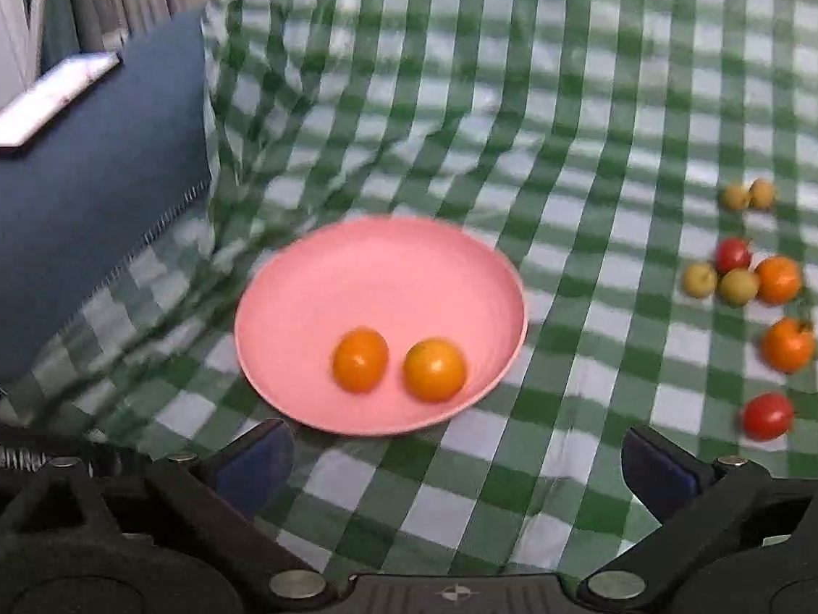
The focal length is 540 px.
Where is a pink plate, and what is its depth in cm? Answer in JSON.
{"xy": [405, 277], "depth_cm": 40.5}
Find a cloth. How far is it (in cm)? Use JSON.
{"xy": [534, 32], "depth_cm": 55.4}
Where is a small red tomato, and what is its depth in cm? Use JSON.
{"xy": [767, 415], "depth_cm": 28.8}
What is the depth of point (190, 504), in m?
0.07
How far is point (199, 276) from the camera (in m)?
0.39
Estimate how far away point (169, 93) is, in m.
0.41
